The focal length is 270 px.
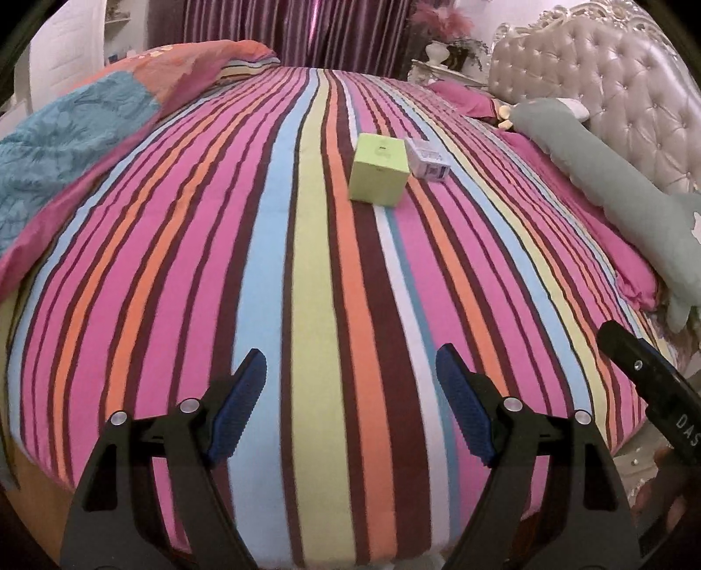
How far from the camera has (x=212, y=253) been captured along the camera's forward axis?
0.665 feet

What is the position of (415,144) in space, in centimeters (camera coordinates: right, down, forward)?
(9.4, -20.5, 34.7)

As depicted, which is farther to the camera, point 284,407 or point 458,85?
point 458,85

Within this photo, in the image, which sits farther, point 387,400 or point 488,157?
point 488,157

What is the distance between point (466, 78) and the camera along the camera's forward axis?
120.5 centimetres

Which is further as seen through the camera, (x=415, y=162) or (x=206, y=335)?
(x=415, y=162)

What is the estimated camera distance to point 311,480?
12.2 centimetres

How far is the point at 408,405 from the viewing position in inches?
6.09

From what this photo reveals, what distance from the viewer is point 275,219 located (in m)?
0.240

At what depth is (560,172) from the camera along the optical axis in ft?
1.610

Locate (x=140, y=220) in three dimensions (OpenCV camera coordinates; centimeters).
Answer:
(-21.9, -6.8, 21.2)

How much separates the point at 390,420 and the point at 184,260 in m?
0.197

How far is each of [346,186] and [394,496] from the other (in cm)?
29.3

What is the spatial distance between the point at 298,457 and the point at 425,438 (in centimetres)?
7.7

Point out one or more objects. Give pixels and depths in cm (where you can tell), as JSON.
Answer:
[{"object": "tufted headboard", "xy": [614, 101]}, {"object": "lime-green box", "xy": [378, 172], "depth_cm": 24.8}, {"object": "striped bed sheet", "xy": [307, 271], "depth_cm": 20.8}]

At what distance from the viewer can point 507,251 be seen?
0.273 metres

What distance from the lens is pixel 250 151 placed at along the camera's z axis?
1.046 ft

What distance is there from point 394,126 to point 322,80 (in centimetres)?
52.4
